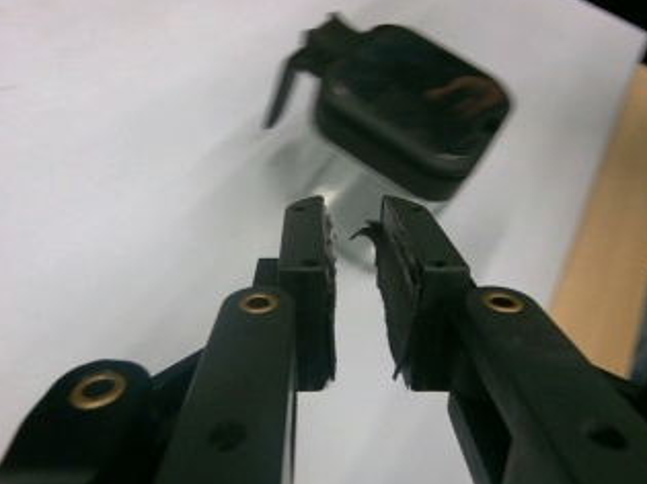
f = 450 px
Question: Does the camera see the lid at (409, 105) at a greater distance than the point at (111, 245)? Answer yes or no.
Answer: no

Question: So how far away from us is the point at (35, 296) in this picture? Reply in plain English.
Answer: Roughly 19.5 centimetres from the viewpoint.

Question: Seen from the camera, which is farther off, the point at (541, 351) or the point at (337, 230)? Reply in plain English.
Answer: Probably the point at (337, 230).

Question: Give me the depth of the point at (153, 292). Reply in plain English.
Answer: 20.8 centimetres.

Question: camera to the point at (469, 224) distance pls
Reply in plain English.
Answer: I'd say 27.7 centimetres.

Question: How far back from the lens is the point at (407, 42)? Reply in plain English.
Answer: About 20.5 centimetres.

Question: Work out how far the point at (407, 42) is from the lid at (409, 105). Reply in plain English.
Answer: Just about 4.3 centimetres.

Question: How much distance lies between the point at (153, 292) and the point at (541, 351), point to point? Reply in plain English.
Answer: Looks like 18.3 centimetres.

